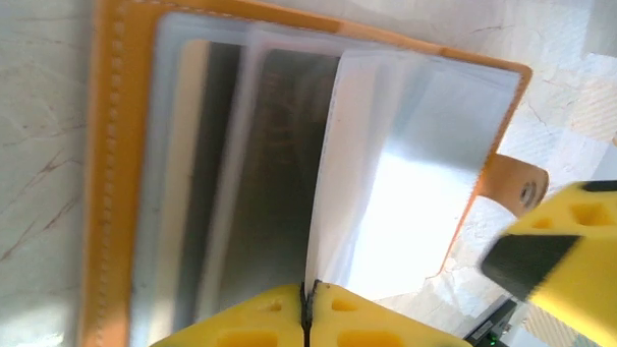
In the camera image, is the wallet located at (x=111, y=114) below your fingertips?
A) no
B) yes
A
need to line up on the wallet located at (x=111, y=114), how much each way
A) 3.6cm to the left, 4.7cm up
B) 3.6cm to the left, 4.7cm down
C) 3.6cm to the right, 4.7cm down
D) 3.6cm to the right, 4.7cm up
A
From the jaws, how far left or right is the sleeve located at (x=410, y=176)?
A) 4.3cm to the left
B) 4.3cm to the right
B
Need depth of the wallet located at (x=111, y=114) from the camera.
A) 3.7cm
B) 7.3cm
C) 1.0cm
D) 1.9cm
B
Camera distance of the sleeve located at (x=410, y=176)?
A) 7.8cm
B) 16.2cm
B
